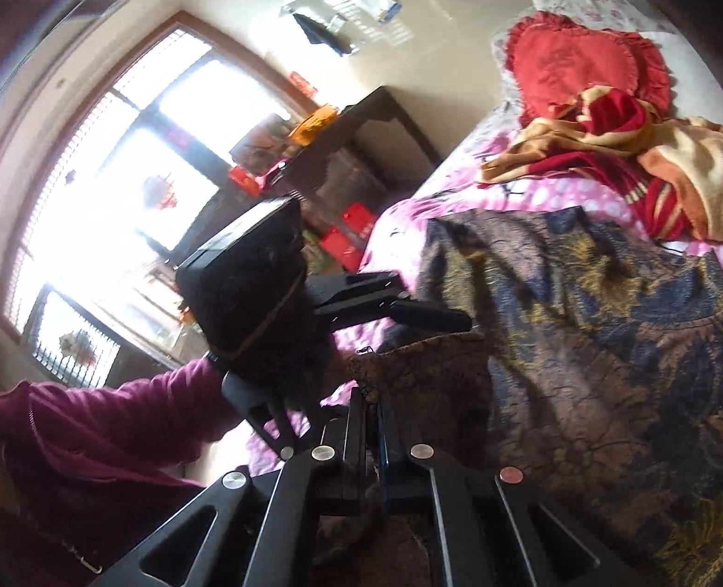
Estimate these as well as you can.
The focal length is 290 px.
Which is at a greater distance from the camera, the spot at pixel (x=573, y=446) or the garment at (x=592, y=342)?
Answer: The garment at (x=592, y=342)
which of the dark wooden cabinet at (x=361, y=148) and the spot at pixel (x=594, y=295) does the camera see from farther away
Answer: The dark wooden cabinet at (x=361, y=148)
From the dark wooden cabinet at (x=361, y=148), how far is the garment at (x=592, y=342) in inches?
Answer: Approx. 94.0 in
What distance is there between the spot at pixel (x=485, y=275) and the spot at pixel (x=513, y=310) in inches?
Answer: Approx. 2.0 in
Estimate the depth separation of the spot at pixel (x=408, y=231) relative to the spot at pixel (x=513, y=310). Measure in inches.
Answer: Approx. 9.0 in
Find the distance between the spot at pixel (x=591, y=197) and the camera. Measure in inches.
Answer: Approx. 7.8 in
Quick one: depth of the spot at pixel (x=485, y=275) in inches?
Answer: Approx. 9.8 in
